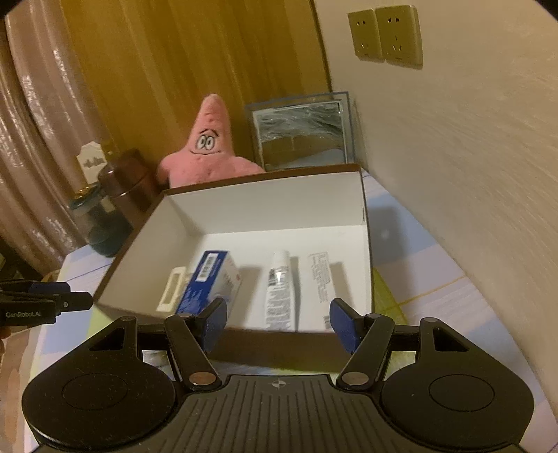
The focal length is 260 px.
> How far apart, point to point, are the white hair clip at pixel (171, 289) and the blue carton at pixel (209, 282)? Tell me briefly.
Roughly 10 centimetres.
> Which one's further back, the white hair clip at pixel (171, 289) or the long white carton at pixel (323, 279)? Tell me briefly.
the white hair clip
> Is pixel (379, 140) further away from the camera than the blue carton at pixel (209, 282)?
Yes.
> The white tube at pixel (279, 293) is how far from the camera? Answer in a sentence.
I'd estimate 35 centimetres.
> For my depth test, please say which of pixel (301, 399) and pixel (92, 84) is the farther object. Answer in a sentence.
It would be pixel (92, 84).
